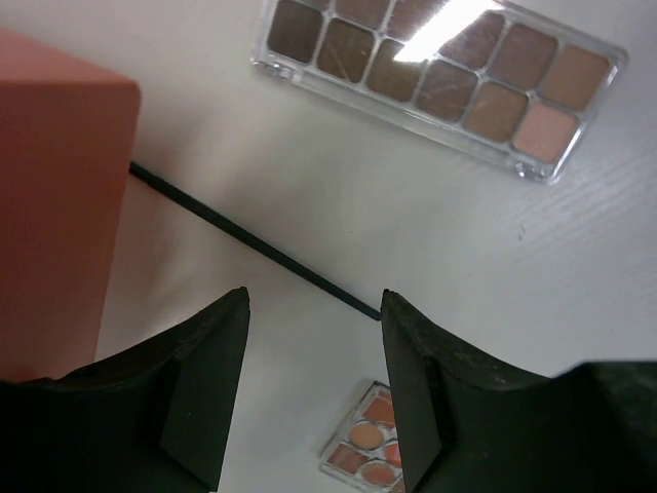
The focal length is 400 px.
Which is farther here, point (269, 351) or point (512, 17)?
point (269, 351)

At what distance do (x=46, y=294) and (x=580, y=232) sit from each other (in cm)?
19.4

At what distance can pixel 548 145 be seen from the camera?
161 millimetres

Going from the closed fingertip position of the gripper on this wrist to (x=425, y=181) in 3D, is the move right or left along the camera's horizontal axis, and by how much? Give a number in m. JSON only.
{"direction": "right", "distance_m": 0.047}

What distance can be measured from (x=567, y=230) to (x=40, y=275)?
0.620ft

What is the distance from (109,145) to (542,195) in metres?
0.16

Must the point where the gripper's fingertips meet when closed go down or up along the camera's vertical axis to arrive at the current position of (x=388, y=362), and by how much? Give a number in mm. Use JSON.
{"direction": "down", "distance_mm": 20}

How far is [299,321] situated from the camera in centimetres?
20.5

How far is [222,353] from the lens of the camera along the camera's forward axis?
0.373 feet

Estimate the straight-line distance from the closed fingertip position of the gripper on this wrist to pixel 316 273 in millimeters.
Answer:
46

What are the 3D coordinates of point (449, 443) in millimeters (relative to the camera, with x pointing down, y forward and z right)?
(32, 66, 19)

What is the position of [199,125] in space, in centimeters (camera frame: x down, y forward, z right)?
(-5.3, 17.7, -5.9)

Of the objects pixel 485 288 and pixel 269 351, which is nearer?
pixel 485 288

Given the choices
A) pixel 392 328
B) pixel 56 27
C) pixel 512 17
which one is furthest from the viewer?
pixel 56 27

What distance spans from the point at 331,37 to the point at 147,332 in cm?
17.6

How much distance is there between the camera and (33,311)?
3.95 inches

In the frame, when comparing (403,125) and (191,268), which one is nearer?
(403,125)

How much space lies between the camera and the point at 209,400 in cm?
10.3

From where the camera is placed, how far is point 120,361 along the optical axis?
81 mm

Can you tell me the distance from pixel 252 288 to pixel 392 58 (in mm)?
123

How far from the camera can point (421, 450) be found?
0.09 m

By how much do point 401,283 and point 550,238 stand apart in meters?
0.07

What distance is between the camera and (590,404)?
0.04m

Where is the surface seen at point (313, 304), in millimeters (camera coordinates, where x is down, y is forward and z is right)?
(29, 201, -9)

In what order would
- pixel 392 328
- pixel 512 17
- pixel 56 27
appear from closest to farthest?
pixel 392 328 → pixel 512 17 → pixel 56 27

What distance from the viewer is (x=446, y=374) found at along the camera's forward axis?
71 mm

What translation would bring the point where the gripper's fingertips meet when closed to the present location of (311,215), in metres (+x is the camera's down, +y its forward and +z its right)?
(-0.033, 0.035, -0.003)
